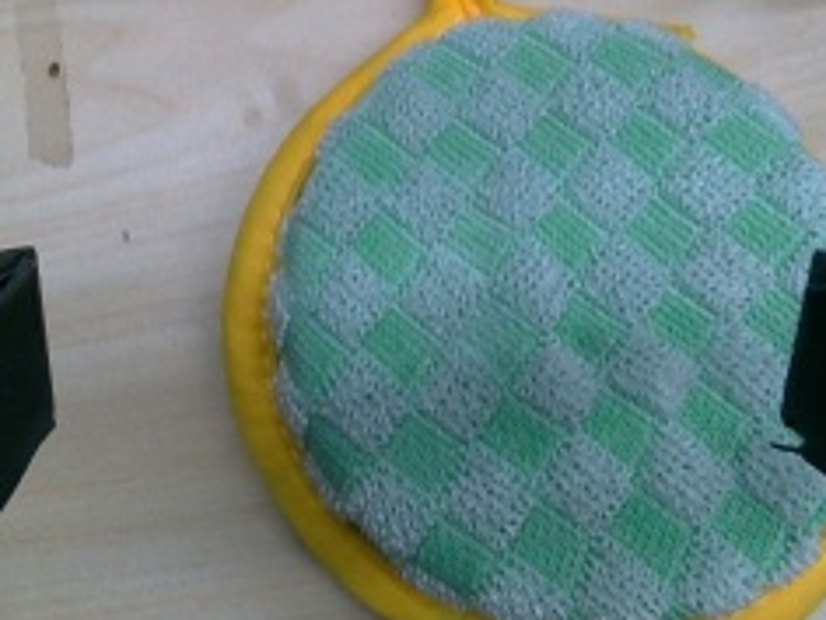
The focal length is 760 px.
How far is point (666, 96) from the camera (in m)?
0.134
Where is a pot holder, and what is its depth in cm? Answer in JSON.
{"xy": [544, 208], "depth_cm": 12.8}
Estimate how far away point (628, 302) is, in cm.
12.3
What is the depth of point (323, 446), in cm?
12.1
